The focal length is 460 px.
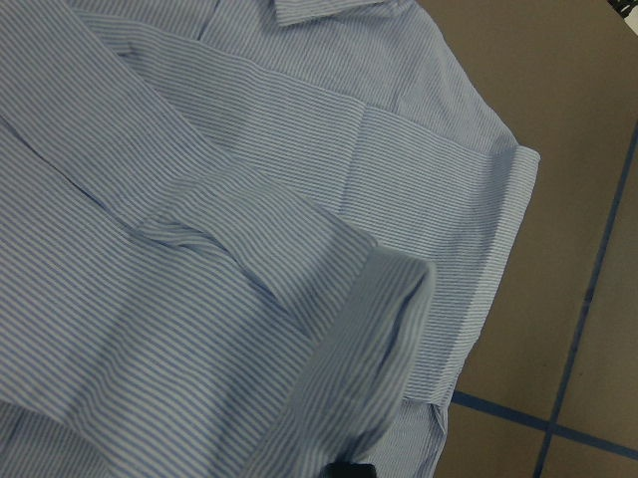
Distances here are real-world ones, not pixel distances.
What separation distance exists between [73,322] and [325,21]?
235 mm

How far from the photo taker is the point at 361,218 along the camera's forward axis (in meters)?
0.32

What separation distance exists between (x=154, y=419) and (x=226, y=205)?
0.344 ft

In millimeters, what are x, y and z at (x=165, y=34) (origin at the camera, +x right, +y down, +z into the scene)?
(-85, -115, 256)

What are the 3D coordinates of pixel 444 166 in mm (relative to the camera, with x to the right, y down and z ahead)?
(95, -57, 354)

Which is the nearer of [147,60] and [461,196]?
[147,60]

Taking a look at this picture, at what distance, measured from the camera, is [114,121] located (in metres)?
0.23

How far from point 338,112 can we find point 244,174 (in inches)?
3.59

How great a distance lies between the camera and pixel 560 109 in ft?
1.37

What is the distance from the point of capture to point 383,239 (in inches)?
12.94

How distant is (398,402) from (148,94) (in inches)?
7.49

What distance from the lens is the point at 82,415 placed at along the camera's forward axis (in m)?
0.20

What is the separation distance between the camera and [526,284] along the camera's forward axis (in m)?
0.41

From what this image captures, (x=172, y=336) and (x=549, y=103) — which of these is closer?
(x=172, y=336)

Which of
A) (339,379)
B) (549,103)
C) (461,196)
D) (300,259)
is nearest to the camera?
(339,379)

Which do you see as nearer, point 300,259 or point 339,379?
point 339,379

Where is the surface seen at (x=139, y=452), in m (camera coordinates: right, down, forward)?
(-0.075, 0.088, 0.192)

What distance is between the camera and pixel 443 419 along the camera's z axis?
353 mm

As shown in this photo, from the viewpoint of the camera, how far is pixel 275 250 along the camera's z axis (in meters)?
0.23

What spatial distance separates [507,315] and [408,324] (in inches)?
10.24

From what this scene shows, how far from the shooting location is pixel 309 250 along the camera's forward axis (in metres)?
0.23

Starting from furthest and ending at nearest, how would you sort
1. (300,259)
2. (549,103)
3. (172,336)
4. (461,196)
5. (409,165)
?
(549,103)
(461,196)
(409,165)
(300,259)
(172,336)

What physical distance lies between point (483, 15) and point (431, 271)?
0.29m
